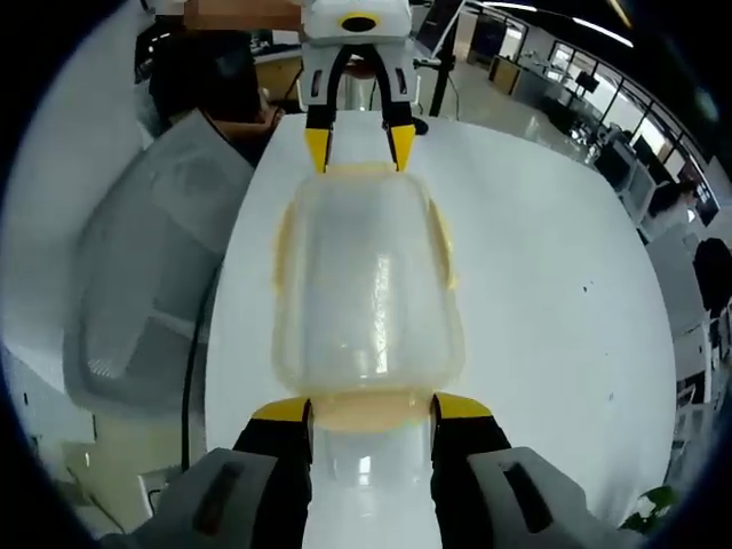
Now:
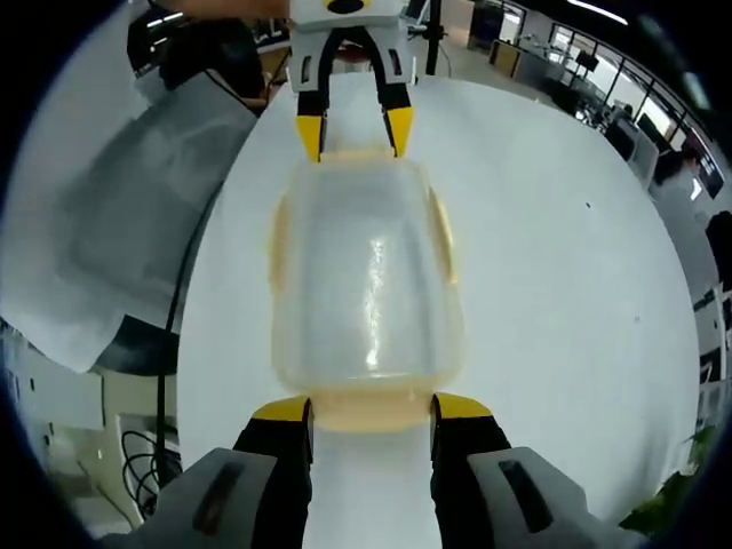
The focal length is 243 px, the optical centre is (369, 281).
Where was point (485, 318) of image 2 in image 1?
hidden
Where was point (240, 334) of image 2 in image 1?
hidden
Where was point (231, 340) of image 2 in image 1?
hidden
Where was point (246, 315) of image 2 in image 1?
hidden
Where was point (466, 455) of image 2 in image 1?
on the gripper
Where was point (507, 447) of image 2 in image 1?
on the gripper
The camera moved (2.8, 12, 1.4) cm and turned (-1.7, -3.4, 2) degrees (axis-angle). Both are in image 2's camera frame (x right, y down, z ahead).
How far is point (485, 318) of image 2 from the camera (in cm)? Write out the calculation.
Match in image 1: hidden, so can't triangulate
Estimated depth ≈ 20.5 cm
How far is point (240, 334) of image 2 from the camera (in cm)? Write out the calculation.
Match in image 1: hidden, so can't triangulate
Estimated depth ≈ 20.3 cm
